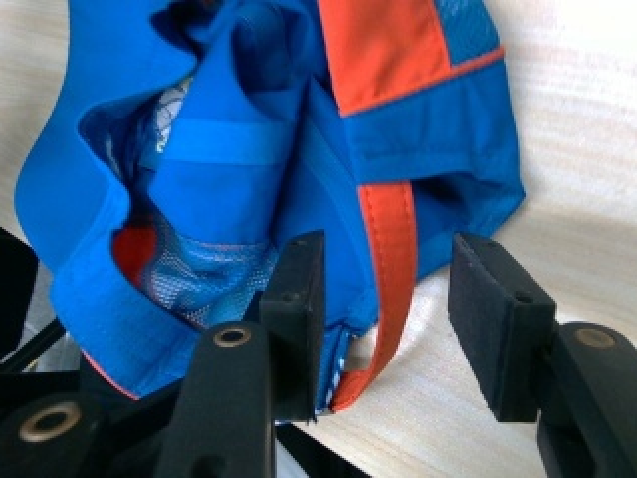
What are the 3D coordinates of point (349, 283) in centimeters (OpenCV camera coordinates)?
(1.1, 1.6, 15.4)

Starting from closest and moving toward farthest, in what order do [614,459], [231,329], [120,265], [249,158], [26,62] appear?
[614,459]
[231,329]
[249,158]
[120,265]
[26,62]

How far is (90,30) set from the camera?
9.09 inches

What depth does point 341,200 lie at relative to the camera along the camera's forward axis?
0.154m

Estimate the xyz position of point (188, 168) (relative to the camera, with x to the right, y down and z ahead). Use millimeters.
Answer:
(-43, -24, 149)

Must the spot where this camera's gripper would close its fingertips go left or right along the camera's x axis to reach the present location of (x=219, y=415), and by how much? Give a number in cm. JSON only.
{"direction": "left", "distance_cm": 3.0}

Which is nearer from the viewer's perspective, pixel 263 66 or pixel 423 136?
pixel 423 136

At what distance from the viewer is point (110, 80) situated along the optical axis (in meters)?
0.226

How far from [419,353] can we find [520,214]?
5.7 centimetres

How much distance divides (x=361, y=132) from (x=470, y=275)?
0.048 metres

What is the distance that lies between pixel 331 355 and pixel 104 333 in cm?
8.7

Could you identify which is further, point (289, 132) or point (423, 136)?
point (289, 132)

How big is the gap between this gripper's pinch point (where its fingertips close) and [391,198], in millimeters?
18

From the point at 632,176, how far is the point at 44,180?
244mm

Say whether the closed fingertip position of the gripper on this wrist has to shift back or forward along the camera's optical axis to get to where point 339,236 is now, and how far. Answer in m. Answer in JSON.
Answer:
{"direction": "forward", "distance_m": 0.045}

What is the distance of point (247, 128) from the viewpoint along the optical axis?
5.50 inches

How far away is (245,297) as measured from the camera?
17.8 centimetres

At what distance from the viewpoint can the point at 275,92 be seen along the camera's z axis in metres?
0.145

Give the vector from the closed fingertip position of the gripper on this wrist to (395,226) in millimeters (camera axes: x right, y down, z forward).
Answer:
(3, -10, 5)

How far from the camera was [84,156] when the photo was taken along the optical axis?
0.701ft

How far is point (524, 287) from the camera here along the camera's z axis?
0.238ft

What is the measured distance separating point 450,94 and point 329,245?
6.8 centimetres

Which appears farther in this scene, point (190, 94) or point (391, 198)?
point (190, 94)

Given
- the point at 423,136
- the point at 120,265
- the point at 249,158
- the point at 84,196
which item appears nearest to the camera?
the point at 423,136

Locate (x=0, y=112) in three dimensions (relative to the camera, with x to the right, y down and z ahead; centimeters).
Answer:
(-21.0, -8.4, 30.2)

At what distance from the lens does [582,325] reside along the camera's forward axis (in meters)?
0.068

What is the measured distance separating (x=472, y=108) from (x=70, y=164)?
190mm
